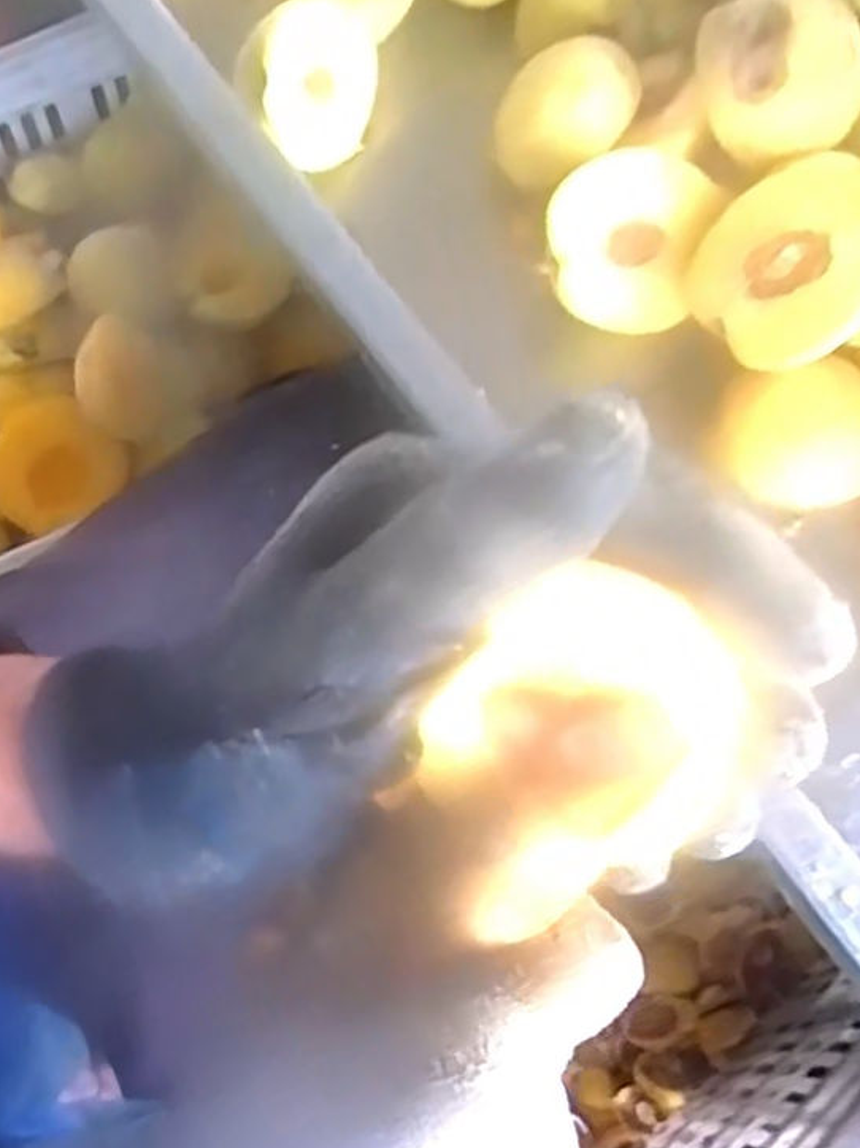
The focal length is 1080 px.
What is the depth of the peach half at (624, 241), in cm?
44.1
